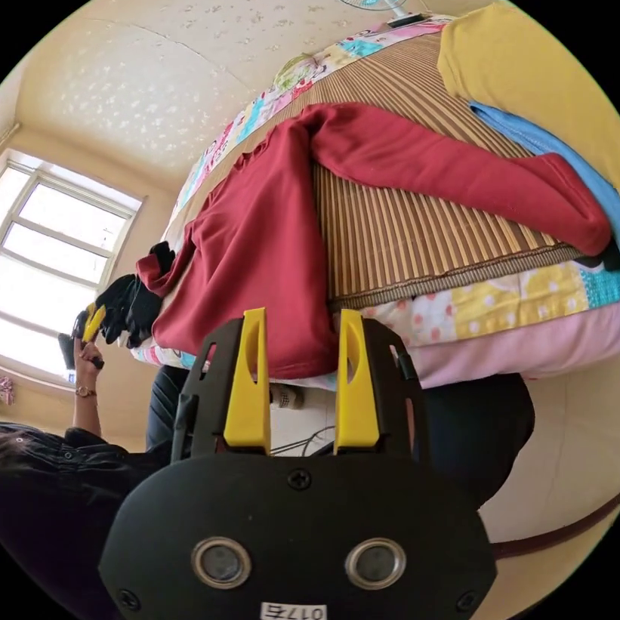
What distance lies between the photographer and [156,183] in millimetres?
1697

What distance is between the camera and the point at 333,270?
0.856 ft

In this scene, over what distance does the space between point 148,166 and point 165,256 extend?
1.701 m

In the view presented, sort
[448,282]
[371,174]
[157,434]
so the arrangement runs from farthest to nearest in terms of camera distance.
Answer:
[157,434], [371,174], [448,282]

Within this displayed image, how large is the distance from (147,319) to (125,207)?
1.837 meters

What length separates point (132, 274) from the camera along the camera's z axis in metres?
1.011

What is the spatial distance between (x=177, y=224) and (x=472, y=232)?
4.783 feet

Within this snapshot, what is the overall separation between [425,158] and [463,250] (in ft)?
0.435

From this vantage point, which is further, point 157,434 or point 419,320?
point 157,434

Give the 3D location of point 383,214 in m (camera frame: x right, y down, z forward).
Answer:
(0.090, -0.117, 0.237)

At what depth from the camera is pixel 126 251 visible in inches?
61.40

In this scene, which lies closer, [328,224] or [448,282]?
[448,282]

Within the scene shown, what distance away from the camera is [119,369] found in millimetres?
1427

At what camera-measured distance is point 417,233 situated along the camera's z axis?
20.4 cm

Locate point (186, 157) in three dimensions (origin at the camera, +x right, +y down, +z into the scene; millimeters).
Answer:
(-1171, -1485, 1522)

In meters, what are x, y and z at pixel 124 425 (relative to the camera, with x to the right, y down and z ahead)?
(-1.742, 1.084, 1.343)

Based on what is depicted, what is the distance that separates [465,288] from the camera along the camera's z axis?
164mm

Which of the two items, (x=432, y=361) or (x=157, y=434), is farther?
(x=157, y=434)

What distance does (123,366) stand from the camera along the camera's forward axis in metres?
1.457

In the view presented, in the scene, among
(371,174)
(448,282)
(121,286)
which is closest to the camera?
(448,282)

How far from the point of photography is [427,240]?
0.196m

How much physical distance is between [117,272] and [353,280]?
229.8cm

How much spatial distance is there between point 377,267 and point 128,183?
2645mm
